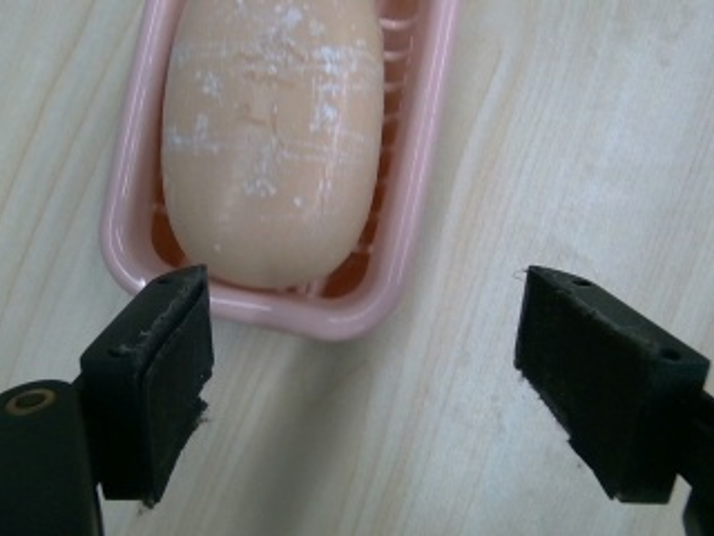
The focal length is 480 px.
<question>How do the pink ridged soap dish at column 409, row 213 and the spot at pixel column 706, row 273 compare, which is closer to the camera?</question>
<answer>pink ridged soap dish at column 409, row 213</answer>
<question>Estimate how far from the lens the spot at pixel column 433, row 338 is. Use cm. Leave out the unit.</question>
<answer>16.0</answer>
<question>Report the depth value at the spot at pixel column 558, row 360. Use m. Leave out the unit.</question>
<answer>0.088</answer>
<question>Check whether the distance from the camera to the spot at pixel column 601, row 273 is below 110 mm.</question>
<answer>no</answer>
